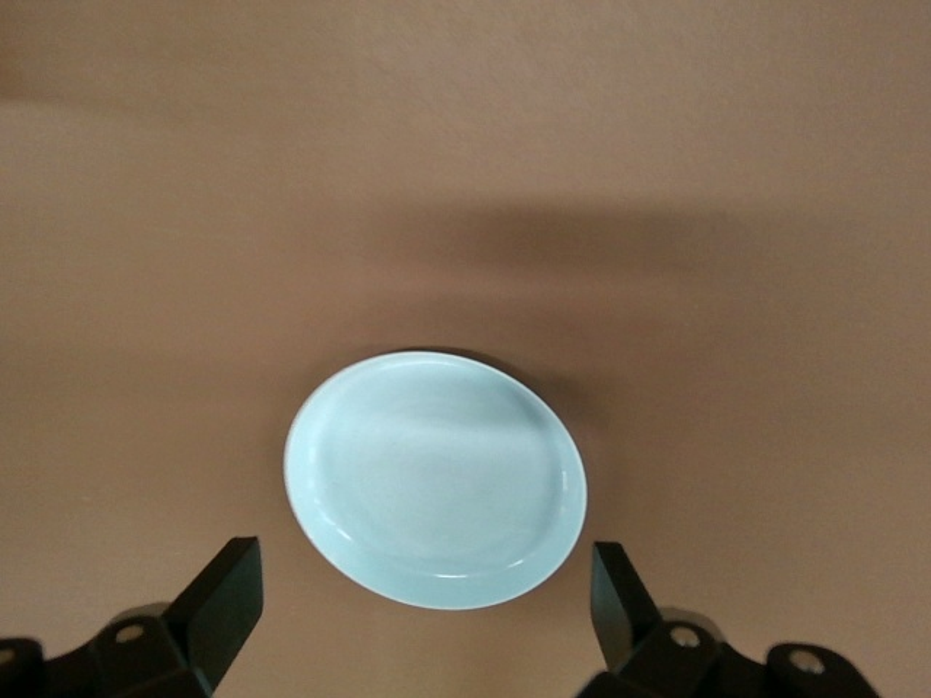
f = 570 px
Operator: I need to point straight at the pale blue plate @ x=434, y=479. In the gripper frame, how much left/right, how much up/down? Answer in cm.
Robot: It's 1.0 centimeters to the left and 4.5 centimeters down in the gripper's frame.
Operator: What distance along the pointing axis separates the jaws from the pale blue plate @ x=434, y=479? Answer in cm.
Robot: 19.3 centimeters ahead.
